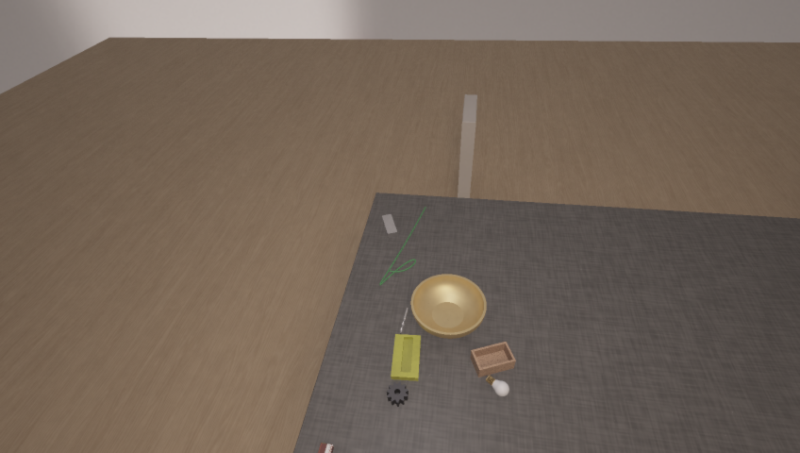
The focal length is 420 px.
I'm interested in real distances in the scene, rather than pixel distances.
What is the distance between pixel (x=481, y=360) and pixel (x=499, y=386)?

approximately 7 cm

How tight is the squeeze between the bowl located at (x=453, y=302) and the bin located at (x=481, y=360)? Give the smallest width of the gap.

approximately 3 cm

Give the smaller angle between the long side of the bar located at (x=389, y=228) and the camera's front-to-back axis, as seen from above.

approximately 11 deg

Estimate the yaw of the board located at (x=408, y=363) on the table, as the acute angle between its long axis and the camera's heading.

approximately 7 deg

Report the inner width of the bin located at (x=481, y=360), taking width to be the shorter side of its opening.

approximately 4 cm

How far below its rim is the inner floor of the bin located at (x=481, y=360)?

approximately 2 cm

